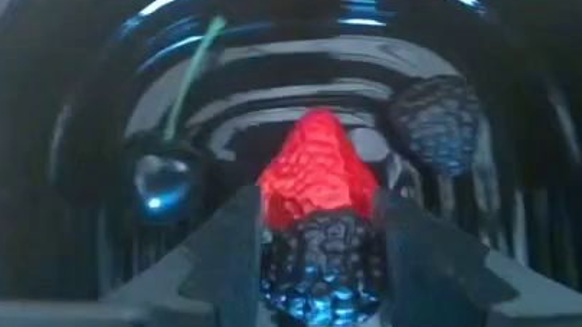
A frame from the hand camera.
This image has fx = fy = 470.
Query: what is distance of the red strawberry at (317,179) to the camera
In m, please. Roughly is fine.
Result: Depth: 0.11 m.
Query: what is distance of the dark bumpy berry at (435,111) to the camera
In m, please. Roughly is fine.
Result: Depth: 0.12 m.
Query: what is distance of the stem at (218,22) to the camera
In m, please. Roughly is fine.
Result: Depth: 0.12 m.
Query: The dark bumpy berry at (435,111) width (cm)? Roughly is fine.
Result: The dark bumpy berry at (435,111): about 2 cm.
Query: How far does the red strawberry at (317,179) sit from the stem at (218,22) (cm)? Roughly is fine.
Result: I get 5 cm.
